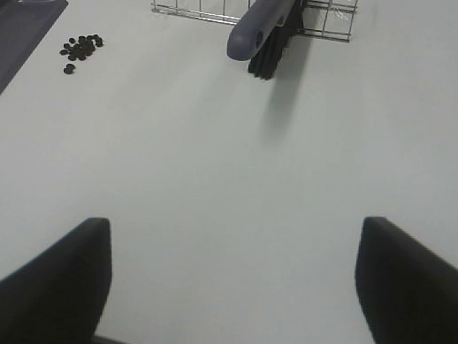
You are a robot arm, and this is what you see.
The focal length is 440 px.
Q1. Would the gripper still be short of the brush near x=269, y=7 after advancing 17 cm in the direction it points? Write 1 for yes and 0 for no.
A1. 1

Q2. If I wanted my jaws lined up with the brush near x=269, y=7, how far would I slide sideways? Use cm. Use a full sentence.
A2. Seen from the wrist camera, the brush near x=269, y=7 is offset from the fingertips by 4.3 cm right.

